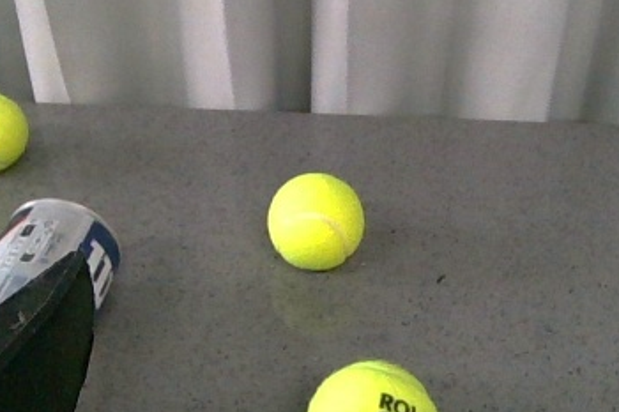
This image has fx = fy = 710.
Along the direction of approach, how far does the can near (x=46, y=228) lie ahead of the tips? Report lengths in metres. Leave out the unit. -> 0.261
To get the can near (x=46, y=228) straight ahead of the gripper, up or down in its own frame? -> down
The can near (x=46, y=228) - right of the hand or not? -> no
